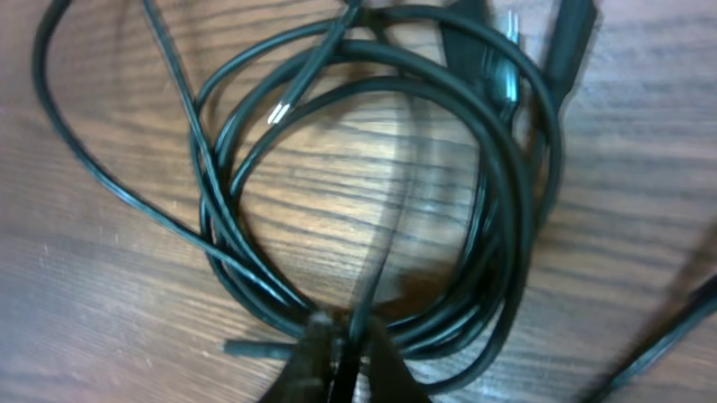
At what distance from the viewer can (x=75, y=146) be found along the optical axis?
19.5 cm

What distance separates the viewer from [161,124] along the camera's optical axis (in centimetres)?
17.6

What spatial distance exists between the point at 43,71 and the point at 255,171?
0.15 metres

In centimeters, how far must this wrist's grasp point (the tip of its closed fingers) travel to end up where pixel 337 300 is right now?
5.7

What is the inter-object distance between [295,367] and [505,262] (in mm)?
77

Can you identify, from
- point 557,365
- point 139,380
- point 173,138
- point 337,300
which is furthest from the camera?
point 139,380

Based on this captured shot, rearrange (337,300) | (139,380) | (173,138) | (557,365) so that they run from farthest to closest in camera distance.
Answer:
(139,380), (173,138), (337,300), (557,365)

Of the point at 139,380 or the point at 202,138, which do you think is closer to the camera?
the point at 202,138

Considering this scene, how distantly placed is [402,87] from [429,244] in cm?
5.7

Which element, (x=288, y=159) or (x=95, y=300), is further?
(x=95, y=300)

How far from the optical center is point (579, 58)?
4.33 inches

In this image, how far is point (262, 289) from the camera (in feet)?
0.52

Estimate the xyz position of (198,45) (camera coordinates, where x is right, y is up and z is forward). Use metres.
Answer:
(-0.071, 0.070, 0.163)

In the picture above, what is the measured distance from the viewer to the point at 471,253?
0.409ft

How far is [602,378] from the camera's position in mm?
118

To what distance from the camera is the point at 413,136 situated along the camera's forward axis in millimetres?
132

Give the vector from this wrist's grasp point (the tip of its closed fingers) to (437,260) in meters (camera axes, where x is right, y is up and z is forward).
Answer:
(0.030, 0.013, 0.039)

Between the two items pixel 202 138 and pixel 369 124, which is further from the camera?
pixel 202 138

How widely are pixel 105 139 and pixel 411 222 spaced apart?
168mm

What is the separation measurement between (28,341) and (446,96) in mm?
303

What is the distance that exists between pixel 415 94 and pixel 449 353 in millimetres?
93

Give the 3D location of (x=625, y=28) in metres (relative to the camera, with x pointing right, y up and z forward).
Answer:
(0.080, 0.050, 0.106)

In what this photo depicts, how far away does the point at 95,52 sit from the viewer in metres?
0.19

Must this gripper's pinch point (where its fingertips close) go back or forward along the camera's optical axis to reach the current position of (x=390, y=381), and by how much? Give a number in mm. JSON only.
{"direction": "back", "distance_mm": 34}

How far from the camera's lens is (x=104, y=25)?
0.18 metres

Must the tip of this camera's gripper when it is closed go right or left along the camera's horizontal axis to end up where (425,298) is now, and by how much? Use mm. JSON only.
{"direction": "right", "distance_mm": 27}

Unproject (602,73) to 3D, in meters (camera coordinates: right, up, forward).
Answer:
(0.075, 0.038, 0.109)
